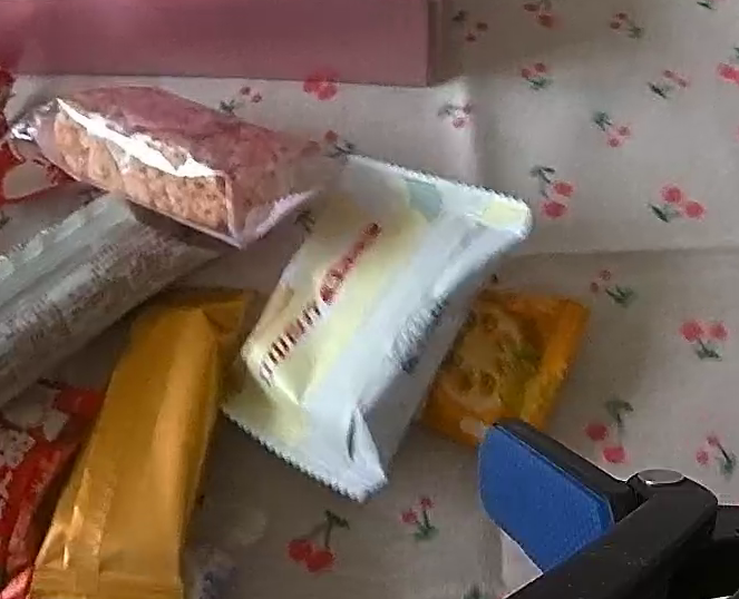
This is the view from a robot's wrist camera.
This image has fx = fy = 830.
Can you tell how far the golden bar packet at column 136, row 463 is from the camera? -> 202 millimetres
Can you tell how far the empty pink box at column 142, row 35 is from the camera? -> 264 millimetres
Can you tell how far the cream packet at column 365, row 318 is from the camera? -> 216 millimetres
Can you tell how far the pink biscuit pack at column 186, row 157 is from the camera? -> 216 millimetres
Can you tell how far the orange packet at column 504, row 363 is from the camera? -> 217 millimetres
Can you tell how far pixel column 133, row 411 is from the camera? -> 212 millimetres
